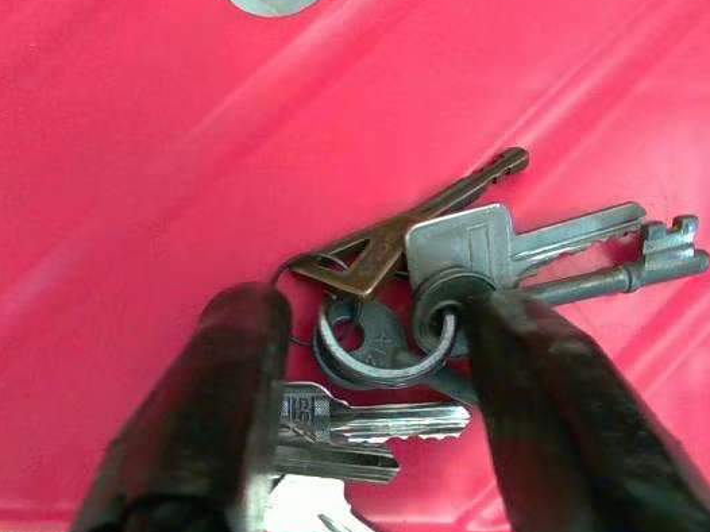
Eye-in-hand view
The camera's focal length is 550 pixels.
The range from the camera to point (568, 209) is 0.119 m.
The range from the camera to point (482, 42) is 0.116 m.
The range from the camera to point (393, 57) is 0.115 m.
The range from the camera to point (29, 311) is 0.103 m.
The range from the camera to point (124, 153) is 0.107 m.
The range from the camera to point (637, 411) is 0.062 m.
